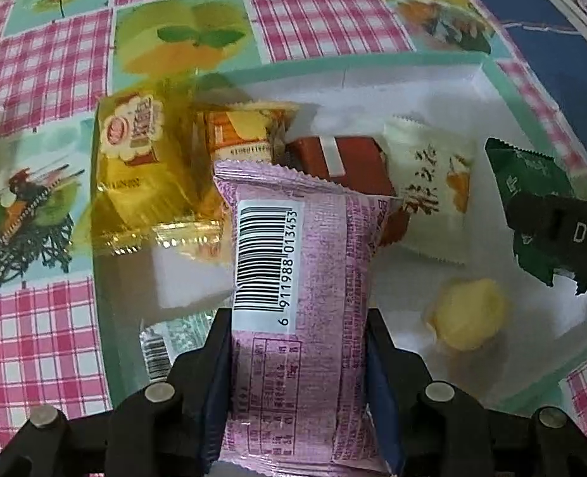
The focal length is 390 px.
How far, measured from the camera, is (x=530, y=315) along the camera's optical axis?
206mm

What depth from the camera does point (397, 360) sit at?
0.294ft

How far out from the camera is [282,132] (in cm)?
21.5

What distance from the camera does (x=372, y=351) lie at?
9.6cm

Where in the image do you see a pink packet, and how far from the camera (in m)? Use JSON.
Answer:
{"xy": [297, 292], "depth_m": 0.103}

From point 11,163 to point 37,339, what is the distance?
5.21 inches

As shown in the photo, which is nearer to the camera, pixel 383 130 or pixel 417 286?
pixel 417 286

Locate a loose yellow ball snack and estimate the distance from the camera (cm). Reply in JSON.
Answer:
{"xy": [468, 315], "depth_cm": 17.5}

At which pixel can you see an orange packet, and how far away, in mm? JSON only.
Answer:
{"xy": [246, 131], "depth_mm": 195}

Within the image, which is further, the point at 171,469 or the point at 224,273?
the point at 224,273

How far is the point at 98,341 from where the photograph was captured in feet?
0.522

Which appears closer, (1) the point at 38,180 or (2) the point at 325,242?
(2) the point at 325,242

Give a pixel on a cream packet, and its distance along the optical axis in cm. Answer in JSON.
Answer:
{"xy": [430, 191], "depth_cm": 20.9}

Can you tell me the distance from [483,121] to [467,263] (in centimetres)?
12.3

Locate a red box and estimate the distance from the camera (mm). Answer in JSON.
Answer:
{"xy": [341, 166], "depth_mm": 196}

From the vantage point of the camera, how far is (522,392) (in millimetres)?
170

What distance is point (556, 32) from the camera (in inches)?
13.88

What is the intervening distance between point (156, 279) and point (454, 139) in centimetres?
20.7

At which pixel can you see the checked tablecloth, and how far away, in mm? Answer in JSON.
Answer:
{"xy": [44, 90], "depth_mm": 244}

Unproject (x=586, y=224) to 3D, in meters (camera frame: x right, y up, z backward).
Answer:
(0.079, 0.003, -0.084)

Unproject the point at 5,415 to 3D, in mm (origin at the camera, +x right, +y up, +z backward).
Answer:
(-164, -104, -160)

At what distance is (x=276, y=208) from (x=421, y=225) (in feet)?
0.385

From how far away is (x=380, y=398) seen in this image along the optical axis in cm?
8.4
